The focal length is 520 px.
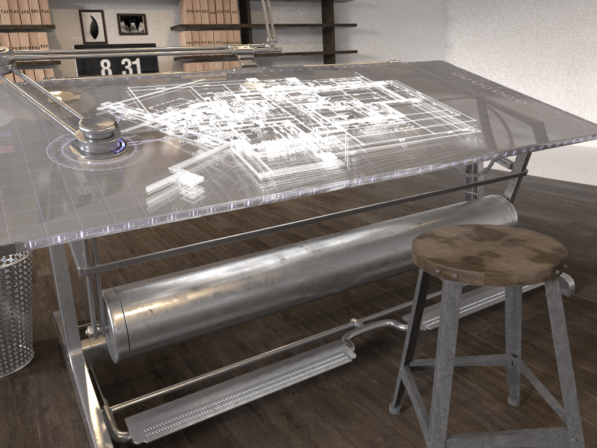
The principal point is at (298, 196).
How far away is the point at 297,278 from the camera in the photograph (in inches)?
61.5

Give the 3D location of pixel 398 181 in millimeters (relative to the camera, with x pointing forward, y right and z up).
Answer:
(4090, 792, 121)

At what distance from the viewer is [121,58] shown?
418 centimetres

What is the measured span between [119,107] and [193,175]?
0.49 m

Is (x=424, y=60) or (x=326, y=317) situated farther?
(x=424, y=60)

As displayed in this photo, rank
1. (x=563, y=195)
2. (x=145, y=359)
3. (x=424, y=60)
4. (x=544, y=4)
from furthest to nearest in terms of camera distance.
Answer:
(x=424, y=60) → (x=544, y=4) → (x=563, y=195) → (x=145, y=359)

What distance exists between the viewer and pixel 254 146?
57.0 inches

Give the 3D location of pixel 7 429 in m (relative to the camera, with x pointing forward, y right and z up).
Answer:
(1.40, -0.79, -0.63)

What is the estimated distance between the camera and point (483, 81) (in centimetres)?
232

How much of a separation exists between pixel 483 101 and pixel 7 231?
1739 mm

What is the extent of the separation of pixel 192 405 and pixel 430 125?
1.15 meters

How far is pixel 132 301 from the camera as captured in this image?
1.35 meters

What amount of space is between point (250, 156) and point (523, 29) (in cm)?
524

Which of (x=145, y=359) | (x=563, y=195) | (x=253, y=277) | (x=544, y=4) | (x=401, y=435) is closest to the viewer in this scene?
(x=401, y=435)

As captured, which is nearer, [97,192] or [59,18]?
[97,192]

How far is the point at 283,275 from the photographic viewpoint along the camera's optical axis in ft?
5.06

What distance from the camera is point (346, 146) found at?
1519 millimetres

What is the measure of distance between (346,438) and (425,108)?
1167mm

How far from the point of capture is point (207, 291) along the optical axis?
4.70 feet

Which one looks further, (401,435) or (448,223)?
(448,223)

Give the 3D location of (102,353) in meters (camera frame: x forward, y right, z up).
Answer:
(1.56, -0.59, -0.47)

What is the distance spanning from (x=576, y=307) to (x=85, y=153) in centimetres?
176

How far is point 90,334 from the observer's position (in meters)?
1.35
